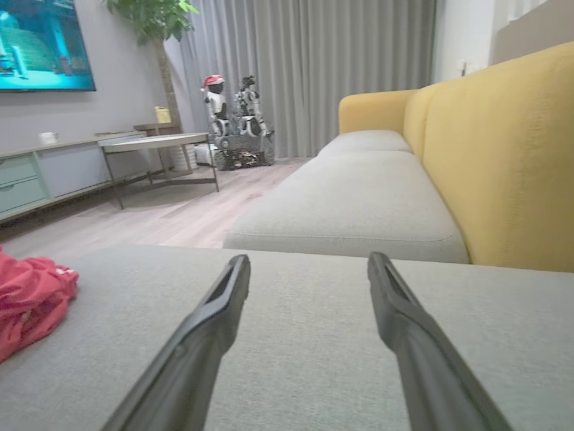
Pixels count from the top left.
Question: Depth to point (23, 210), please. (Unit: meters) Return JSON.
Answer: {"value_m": 1.91}

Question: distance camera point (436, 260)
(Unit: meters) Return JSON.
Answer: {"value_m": 0.57}

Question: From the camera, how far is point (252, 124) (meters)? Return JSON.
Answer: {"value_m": 3.50}

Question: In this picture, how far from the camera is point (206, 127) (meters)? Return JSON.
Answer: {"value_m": 4.18}

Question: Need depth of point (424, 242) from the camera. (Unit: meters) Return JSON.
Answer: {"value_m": 0.58}

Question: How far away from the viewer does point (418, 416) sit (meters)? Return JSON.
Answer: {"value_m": 0.06}

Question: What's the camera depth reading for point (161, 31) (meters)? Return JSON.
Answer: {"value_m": 3.20}

